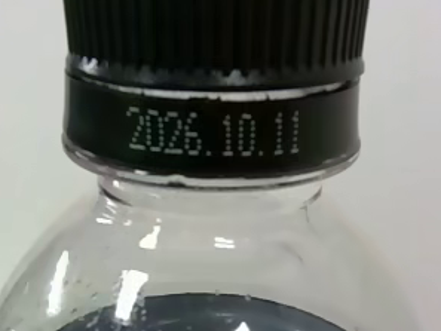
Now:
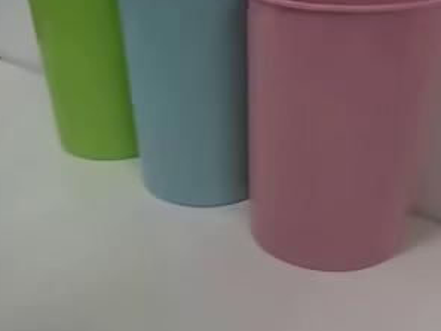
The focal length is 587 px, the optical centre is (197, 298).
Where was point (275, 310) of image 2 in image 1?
out of view
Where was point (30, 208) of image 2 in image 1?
out of view
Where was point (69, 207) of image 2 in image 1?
out of view
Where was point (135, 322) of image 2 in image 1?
out of view
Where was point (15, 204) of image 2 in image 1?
out of view
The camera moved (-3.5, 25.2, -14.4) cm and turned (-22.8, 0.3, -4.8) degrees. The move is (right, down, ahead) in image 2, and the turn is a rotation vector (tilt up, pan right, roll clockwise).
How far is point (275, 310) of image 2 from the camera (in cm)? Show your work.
Same point in image 1: out of view, so can't triangulate
Depth ≈ 48.2 cm
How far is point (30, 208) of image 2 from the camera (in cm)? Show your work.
Same point in image 1: out of view, so can't triangulate
Depth ≈ 62.8 cm
